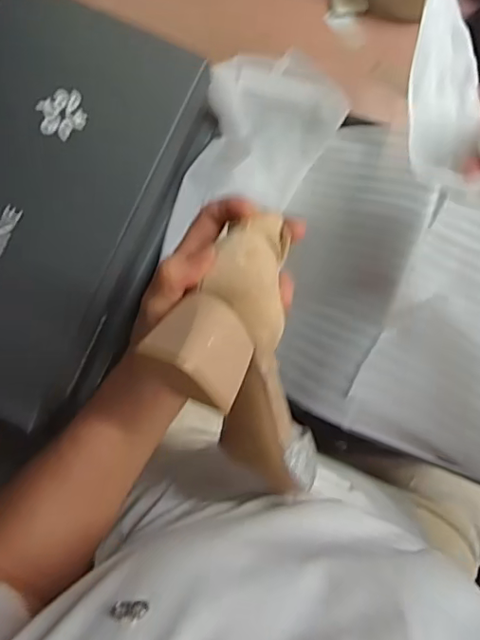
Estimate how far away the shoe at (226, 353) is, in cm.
34.9
